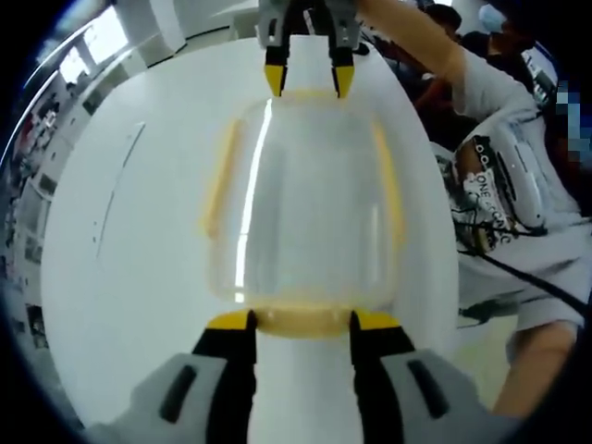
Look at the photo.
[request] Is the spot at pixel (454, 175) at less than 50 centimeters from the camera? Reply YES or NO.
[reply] YES.
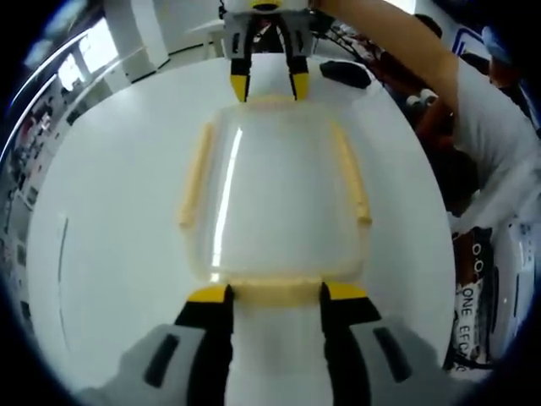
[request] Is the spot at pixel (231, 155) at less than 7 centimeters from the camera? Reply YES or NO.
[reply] NO.
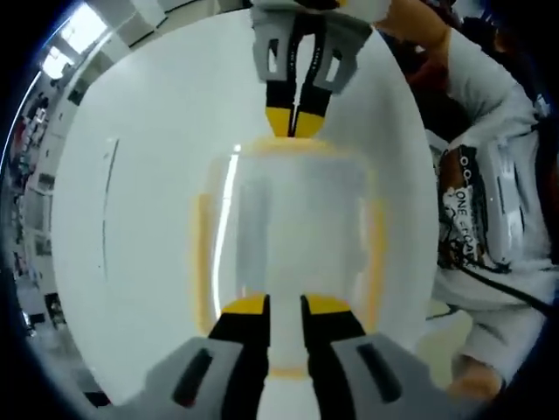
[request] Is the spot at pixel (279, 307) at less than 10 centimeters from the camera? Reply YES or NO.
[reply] NO.
